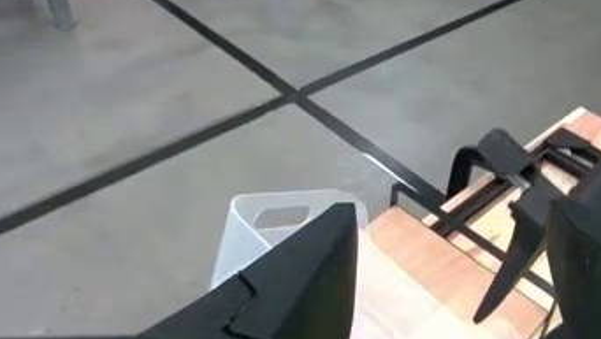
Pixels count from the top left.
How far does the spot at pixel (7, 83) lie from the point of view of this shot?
2.649 meters.
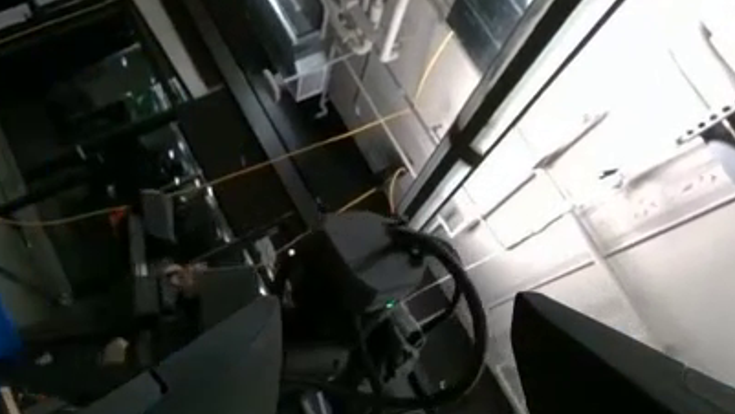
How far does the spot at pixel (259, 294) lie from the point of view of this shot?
0.296 meters.
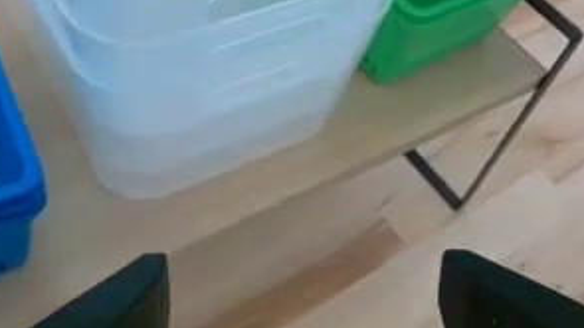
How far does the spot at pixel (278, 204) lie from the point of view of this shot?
0.299 meters.
